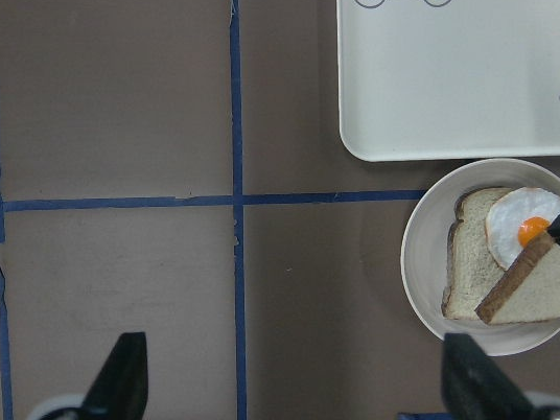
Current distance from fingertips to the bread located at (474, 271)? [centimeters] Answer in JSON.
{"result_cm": 39.1}
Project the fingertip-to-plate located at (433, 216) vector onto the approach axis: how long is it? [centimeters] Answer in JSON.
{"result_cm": 33.8}
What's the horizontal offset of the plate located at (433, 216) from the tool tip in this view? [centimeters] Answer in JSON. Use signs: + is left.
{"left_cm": -16.9}
